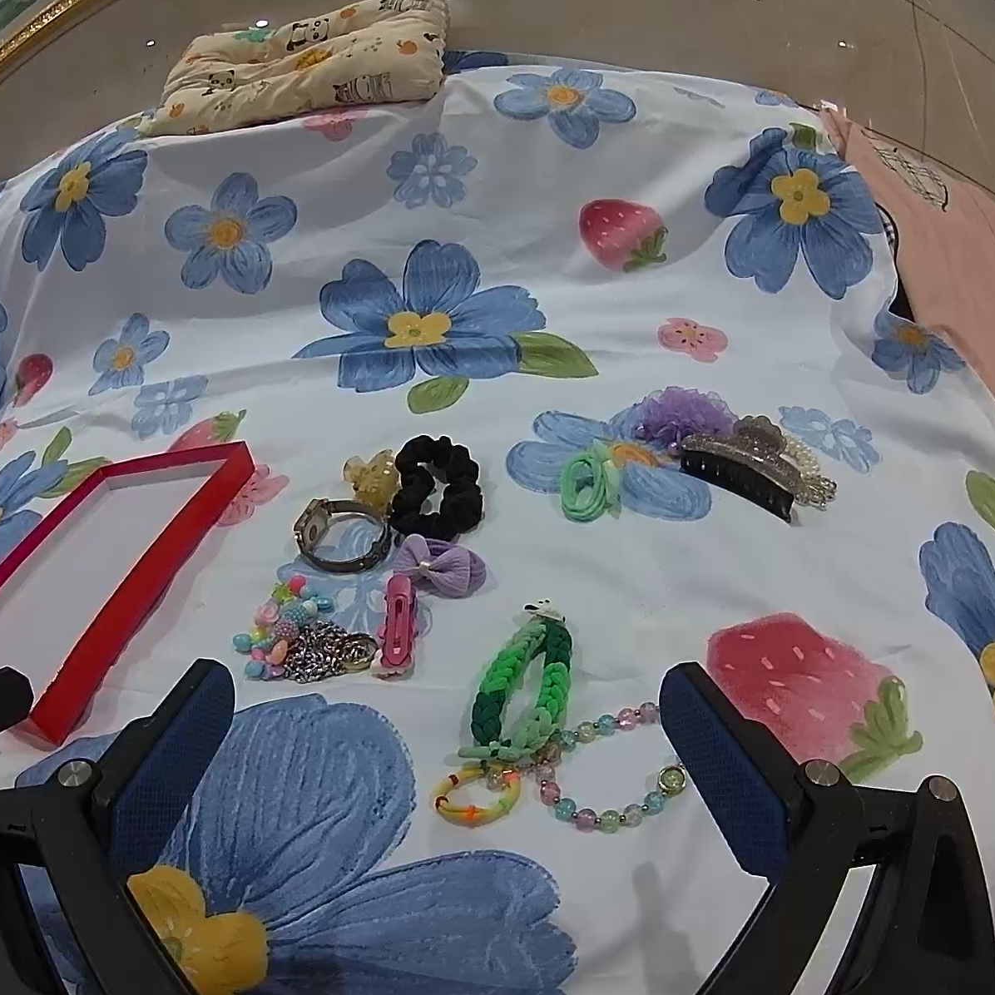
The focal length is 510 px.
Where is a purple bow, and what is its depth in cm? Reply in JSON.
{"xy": [453, 570], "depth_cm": 27.3}
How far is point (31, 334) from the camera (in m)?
0.610
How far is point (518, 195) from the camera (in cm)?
54.4
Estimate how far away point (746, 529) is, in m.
0.273
